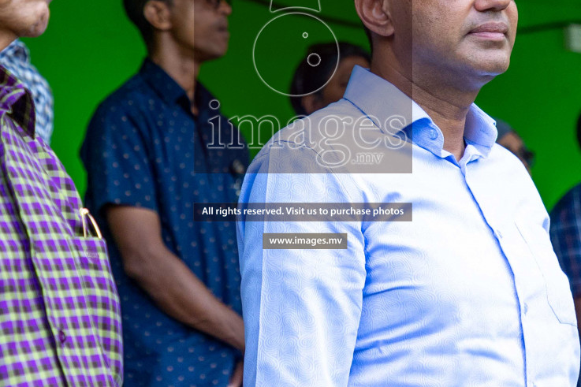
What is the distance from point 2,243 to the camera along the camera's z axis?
1420 mm

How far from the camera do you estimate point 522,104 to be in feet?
19.3

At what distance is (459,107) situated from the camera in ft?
6.30

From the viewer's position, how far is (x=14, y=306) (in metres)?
1.41

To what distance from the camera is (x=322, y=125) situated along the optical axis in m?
1.82

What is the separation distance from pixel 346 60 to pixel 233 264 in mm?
1210

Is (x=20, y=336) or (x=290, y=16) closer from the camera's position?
(x=20, y=336)

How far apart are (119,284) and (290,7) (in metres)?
0.91

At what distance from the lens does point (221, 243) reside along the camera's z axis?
3.23m

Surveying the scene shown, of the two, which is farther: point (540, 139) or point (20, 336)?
point (540, 139)

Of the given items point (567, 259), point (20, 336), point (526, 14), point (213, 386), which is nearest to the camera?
point (20, 336)

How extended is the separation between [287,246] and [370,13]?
1.46 ft

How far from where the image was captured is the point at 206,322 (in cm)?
300

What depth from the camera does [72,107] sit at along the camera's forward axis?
14.3 ft

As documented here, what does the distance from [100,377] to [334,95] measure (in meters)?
2.56

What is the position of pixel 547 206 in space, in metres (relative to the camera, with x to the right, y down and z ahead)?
(1.22, 0.06, 5.92)

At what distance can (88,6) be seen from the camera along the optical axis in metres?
4.44

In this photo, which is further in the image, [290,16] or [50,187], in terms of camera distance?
[290,16]

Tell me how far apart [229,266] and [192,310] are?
9.8 inches

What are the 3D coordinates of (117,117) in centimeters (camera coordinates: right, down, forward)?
(-44, -19, 316)

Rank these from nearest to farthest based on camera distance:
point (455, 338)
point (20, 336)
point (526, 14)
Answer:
point (20, 336)
point (455, 338)
point (526, 14)

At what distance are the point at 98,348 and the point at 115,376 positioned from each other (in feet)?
0.18

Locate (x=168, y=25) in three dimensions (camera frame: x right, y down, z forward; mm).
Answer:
(-338, -464, 3425)
